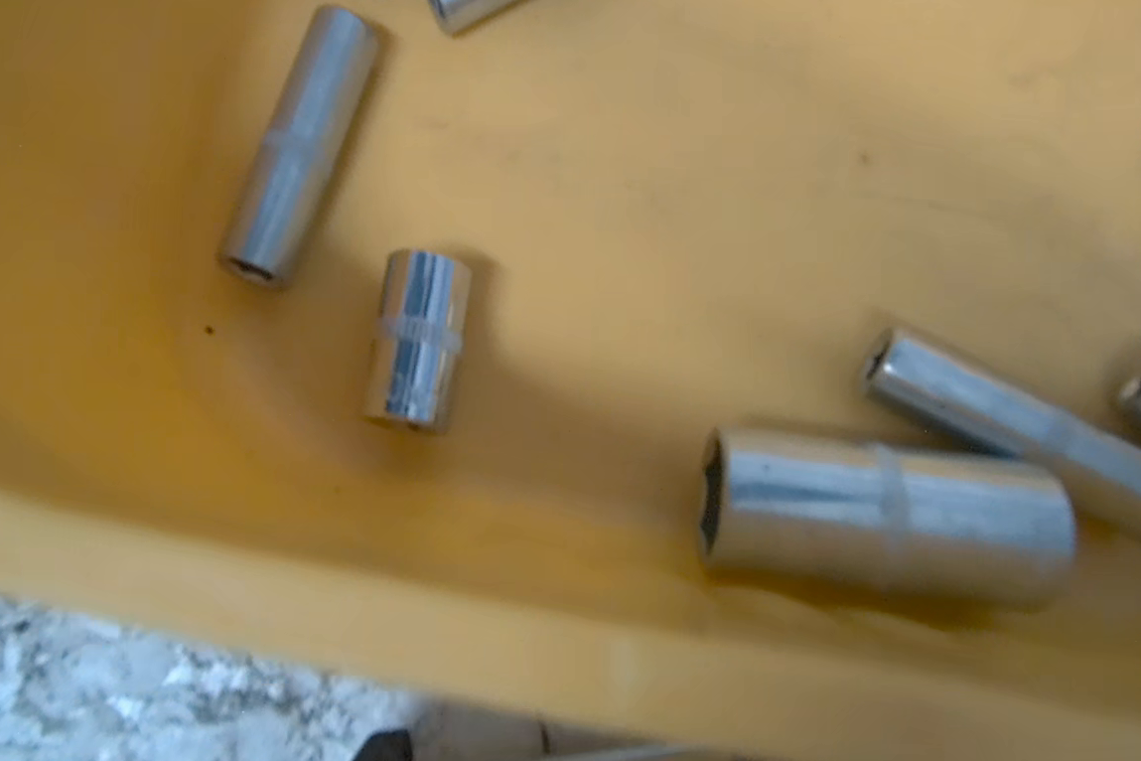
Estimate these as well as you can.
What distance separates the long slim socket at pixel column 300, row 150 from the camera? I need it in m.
0.111 m
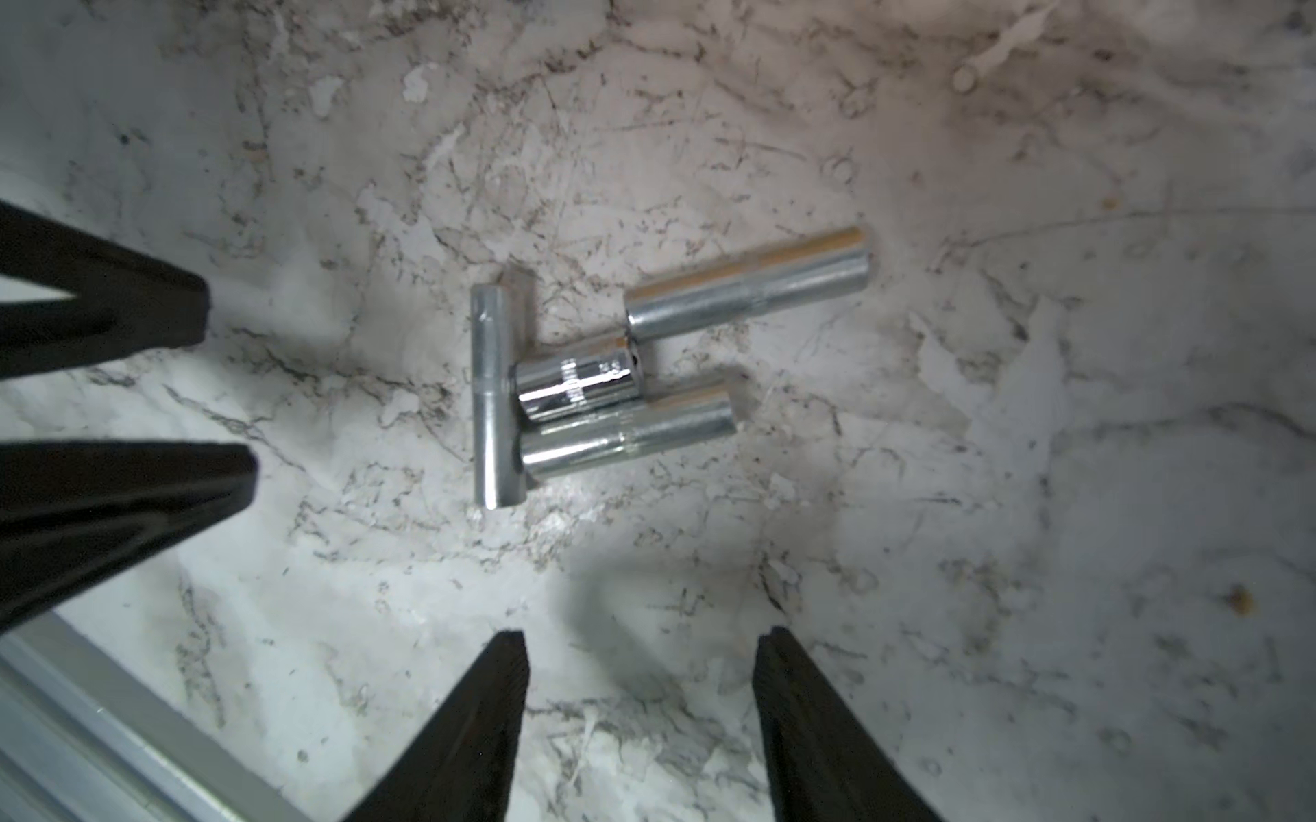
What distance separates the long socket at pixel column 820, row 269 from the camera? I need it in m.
0.092 m
